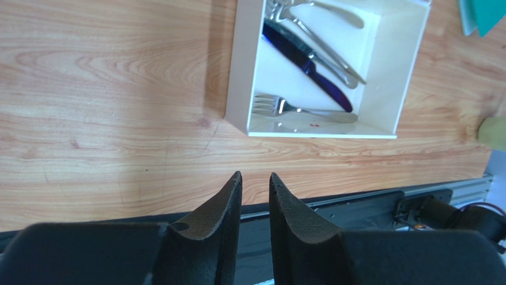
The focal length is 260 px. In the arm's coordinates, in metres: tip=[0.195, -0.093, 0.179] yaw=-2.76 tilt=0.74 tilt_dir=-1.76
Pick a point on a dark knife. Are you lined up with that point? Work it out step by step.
Dark knife: at (274, 38)
Spot straight below the gripper: (190, 124)
Error right in the picture ≈ 0.101 m
Error up in the picture ≈ 0.098 m
Picture right, in the arm's axes = (cos(yaw), sin(yaw)) = (cos(-2.76), sin(-2.76)) = (-0.928, -0.372)
Picture up, in the arm's axes = (-sin(yaw), cos(yaw)) = (0.372, -0.928)
Move = error right * picture right + error up * picture up = 0.101 * (-0.928, -0.372) + 0.098 * (0.372, -0.928) = (-0.057, -0.129) m
Target = tip + move = (0.195, -0.093) + (-0.057, -0.129) = (0.138, -0.222) m
Length of the move = sqrt((-0.057)^2 + (-0.129)^2) = 0.141 m
Lined up (within 0.02 m)? 0.141 >= 0.02, so no
